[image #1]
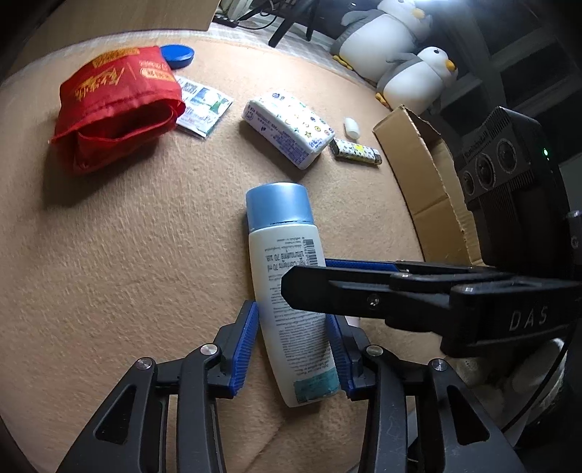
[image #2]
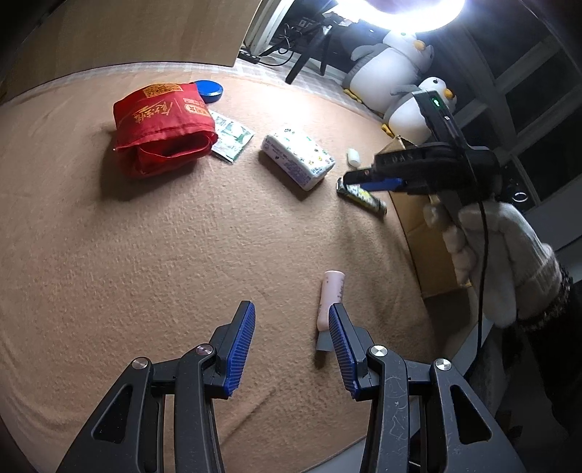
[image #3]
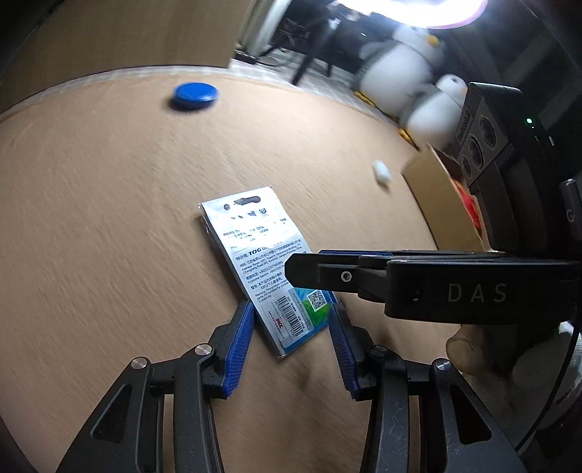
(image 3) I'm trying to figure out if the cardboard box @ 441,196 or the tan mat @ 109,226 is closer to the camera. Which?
the tan mat
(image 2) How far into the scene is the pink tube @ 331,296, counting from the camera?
approx. 18.9 cm
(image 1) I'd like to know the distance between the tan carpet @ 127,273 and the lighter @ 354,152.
approx. 24.1 cm
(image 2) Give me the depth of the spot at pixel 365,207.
approx. 28.2 cm
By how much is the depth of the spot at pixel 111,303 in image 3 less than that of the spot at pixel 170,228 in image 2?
7.4 cm
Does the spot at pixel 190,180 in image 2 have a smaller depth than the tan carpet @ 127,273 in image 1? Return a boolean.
false
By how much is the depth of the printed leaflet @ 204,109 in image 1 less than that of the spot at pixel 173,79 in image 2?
7.9 cm
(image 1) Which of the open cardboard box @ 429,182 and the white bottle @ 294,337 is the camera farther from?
the open cardboard box
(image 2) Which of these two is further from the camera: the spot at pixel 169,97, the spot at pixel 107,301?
the spot at pixel 169,97
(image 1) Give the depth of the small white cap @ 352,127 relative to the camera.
approx. 25.1 cm
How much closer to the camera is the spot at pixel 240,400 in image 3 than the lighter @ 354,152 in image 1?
13.2 cm
